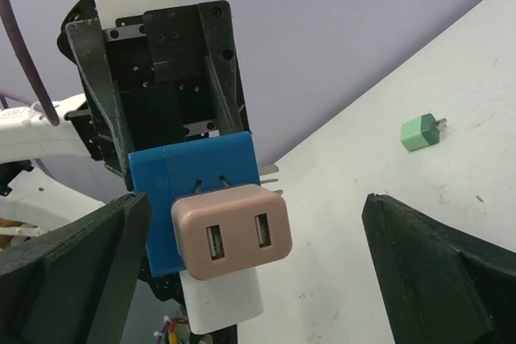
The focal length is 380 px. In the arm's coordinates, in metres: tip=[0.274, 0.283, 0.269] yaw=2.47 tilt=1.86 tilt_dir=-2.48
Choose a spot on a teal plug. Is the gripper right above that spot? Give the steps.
Teal plug: pixel (420, 130)
Spot straight below the gripper: (256, 199)
Error right in the picture: about 0.088 m
Error up in the picture: about 0.344 m
Picture right, in the arm's axes = (cos(yaw), sin(yaw)) = (cos(2.47), sin(2.47)) = (-0.783, 0.622)
Picture up, in the arm's axes = (-sin(yaw), cos(yaw)) = (-0.622, -0.783)
Move = error right * picture right + error up * picture up = 0.088 * (-0.783, 0.622) + 0.344 * (-0.622, -0.783) = (-0.283, -0.215) m
Target = tip + move = (0.274, 0.283) + (-0.283, -0.215) = (-0.009, 0.068) m
Length of the move = sqrt((-0.283)^2 + (-0.215)^2) = 0.355 m
Lined up (within 0.02 m)? 0.355 >= 0.02, so no
